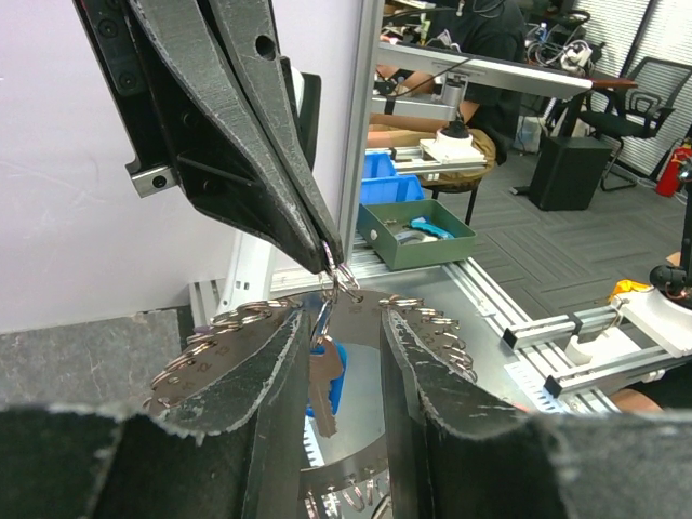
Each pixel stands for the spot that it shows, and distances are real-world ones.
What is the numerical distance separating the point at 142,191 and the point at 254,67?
0.256ft

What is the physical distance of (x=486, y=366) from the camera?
0.764 meters

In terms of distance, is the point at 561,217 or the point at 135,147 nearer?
the point at 135,147

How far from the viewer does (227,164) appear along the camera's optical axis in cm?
18.2

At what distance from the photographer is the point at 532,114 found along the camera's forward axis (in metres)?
4.109

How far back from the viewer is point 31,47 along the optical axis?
0.585 m

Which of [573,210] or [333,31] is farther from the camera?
[573,210]

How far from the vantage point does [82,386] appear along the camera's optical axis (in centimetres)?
65.7

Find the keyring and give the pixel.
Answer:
(346, 283)

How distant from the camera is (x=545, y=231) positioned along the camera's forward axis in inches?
113.27

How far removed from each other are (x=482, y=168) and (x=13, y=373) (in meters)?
1.308

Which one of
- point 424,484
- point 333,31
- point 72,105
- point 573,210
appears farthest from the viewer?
point 573,210

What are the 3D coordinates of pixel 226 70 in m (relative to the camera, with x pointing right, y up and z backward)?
(-0.041, 0.065, -0.160)

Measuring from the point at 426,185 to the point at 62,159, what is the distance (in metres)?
1.081

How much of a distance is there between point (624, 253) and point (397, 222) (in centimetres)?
225.5

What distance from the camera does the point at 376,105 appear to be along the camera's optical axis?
88.9 cm

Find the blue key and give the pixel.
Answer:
[328, 373]

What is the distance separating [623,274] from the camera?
253.9 centimetres

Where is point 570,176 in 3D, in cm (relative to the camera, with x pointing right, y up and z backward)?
(147.4, 54.5, -304.4)
